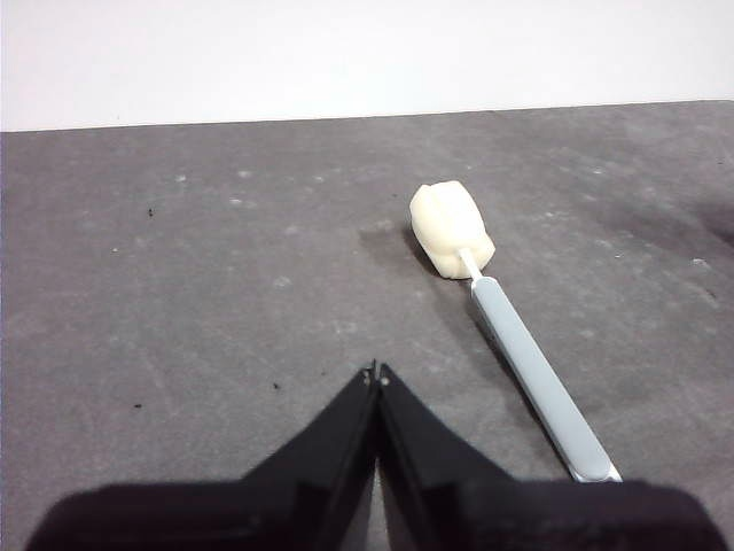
Along its own axes, the gripper should go toward the grey handle seen at x=587, y=459 by 10.3 cm right and 10.2 cm down.
In the gripper's forward direction, the gap from the tips to the grey handle seen at x=587, y=459 measures 9.3 cm.
